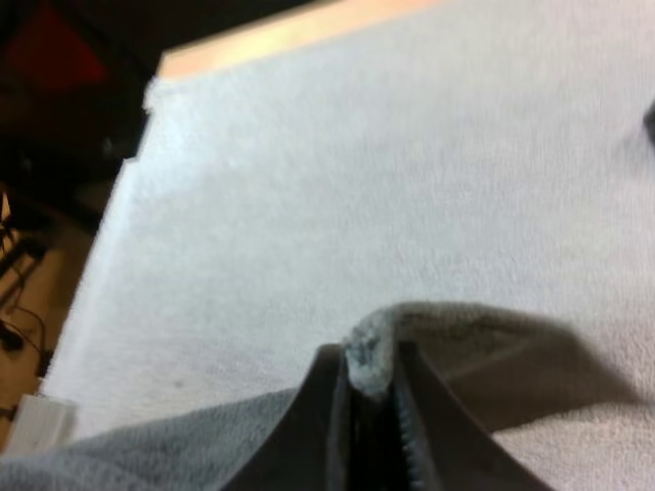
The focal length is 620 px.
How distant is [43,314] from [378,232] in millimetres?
2116

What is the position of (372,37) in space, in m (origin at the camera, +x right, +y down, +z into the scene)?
(0.035, -0.207, 0.593)

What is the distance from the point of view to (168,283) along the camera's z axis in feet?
2.06

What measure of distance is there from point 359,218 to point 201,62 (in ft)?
1.10

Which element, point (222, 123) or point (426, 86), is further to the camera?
point (222, 123)

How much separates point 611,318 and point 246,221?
340 millimetres

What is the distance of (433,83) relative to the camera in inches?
20.97

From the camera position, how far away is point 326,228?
538 mm

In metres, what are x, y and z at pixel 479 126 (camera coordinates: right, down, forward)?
(0.113, -0.101, 0.491)

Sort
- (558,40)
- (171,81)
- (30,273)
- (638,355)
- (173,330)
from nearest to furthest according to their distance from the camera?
(638,355) < (558,40) < (173,330) < (171,81) < (30,273)

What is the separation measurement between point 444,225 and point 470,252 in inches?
1.29

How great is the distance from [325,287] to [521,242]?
16.3cm

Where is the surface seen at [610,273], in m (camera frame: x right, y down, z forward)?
(0.173, 0.012, 0.396)

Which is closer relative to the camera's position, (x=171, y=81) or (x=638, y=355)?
(x=638, y=355)

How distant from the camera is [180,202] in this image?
0.67 m

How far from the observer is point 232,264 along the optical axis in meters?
0.59

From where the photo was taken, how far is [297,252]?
547 millimetres

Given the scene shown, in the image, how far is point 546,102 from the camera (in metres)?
0.47

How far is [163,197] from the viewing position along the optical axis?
684mm

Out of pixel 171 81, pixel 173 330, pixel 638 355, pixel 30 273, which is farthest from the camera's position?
pixel 30 273

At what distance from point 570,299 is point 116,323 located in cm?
45.3

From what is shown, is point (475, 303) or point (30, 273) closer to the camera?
point (475, 303)

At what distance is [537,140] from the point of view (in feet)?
1.50
